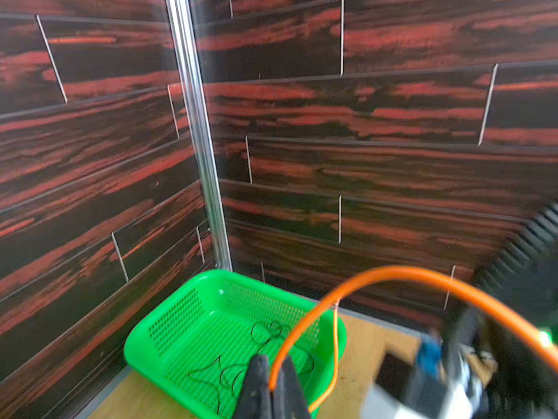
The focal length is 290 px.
In camera coordinates, the spot at pixel (391, 129) has a depth of 52.0 cm.
Of the two, the spot at pixel (501, 97) and the spot at pixel (217, 355), the one nearest the camera is the spot at pixel (501, 97).
distance from the spot at pixel (141, 75) to the spot at pixel (217, 355) is roughly 54.7 cm
